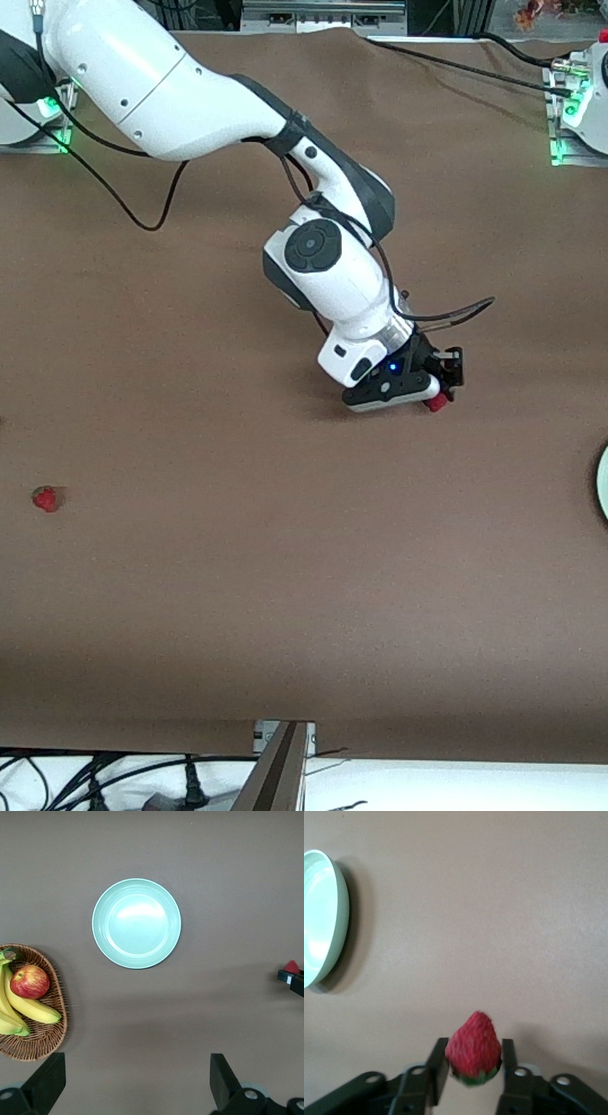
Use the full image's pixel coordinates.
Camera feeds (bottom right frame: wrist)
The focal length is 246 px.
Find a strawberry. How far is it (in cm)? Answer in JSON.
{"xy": [473, 1048], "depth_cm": 12.1}
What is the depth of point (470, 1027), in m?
0.129
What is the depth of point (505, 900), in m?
0.208
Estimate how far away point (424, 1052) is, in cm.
24.3
